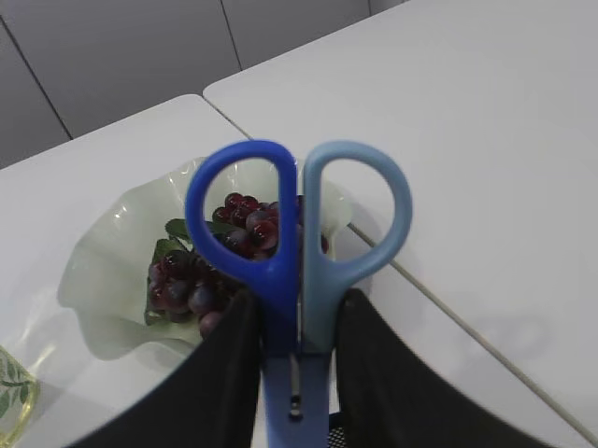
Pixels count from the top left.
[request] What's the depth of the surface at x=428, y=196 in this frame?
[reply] 418 mm
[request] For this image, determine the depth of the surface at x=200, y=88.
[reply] 1099 mm
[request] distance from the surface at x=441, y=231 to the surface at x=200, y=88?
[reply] 858 mm
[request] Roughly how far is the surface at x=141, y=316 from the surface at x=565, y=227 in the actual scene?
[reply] 336 mm
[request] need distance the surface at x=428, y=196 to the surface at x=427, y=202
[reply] 8 mm
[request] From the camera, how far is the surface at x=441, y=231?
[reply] 381 mm
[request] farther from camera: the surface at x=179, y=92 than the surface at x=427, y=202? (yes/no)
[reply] yes
